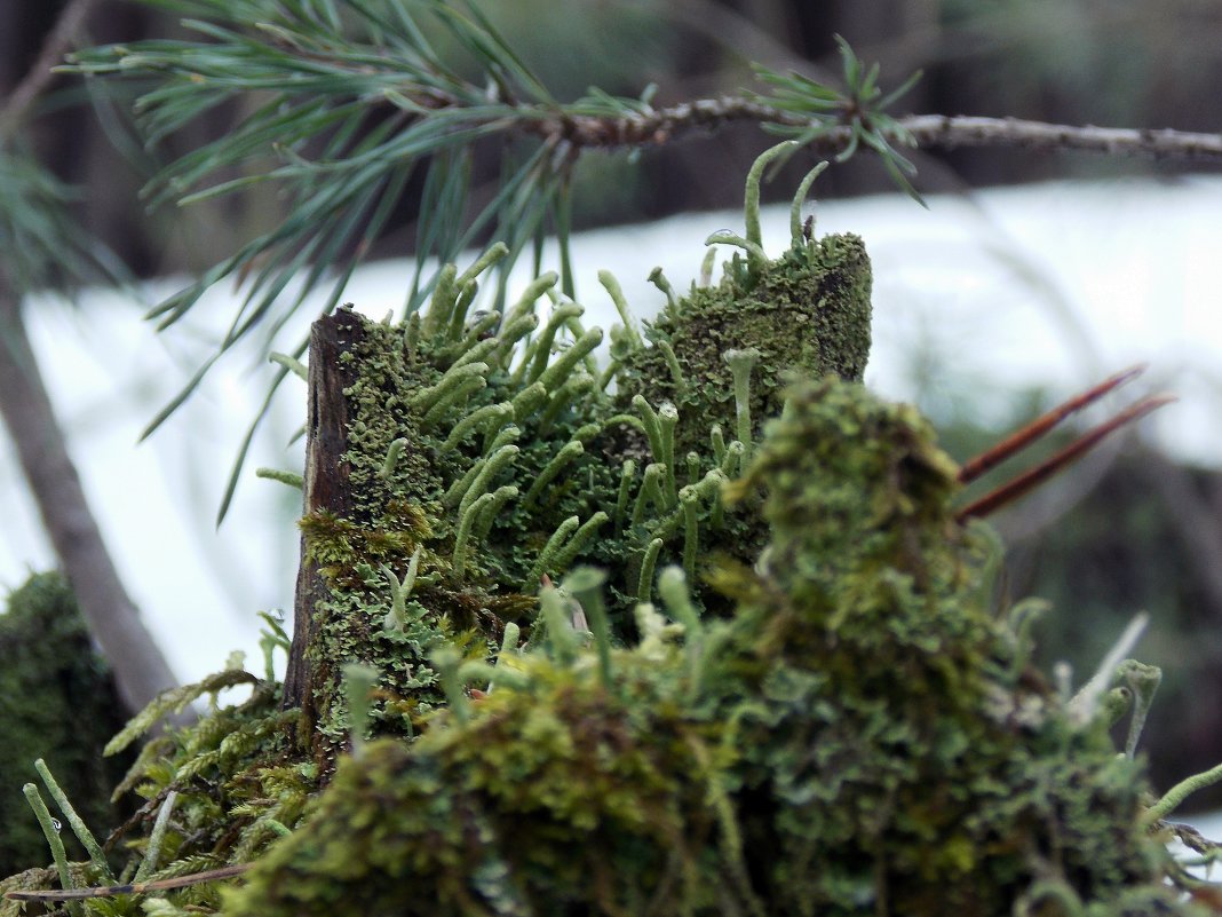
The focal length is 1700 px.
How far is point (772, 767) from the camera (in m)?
0.188
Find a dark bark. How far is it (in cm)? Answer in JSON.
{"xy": [322, 491], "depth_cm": 24.5}
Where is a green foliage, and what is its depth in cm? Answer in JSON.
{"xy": [846, 112], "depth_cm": 29.7}
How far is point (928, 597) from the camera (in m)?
0.188
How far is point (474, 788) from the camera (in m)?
0.184
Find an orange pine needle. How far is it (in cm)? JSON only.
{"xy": [1057, 460], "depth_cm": 19.4}
